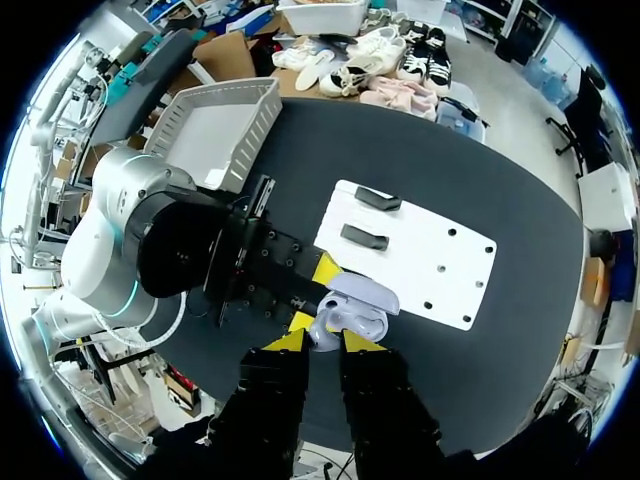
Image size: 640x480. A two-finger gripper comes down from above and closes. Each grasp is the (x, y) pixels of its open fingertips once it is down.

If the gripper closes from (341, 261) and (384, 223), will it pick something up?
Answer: No

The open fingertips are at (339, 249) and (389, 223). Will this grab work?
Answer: No

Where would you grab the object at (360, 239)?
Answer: [[335, 239], [392, 238]]

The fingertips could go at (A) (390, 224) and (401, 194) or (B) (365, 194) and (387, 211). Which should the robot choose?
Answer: A

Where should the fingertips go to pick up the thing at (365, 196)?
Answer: [[372, 215], [380, 190]]

